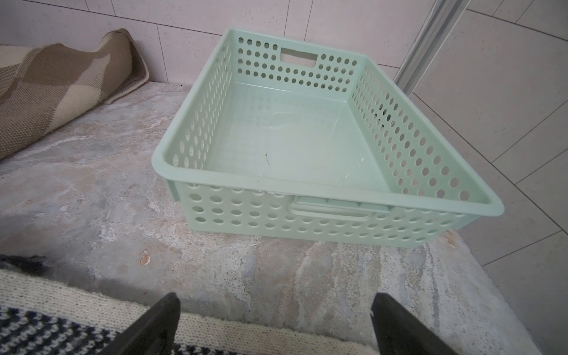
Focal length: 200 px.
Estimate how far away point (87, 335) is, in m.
0.129
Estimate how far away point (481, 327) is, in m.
0.176
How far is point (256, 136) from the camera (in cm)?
28.5
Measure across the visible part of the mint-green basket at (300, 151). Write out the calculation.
Physical size ≈ 25.0 cm
Edges: (170, 125), (454, 149)
Size in the image = √((454 - 170)² + (149 - 125)²) = 285 px
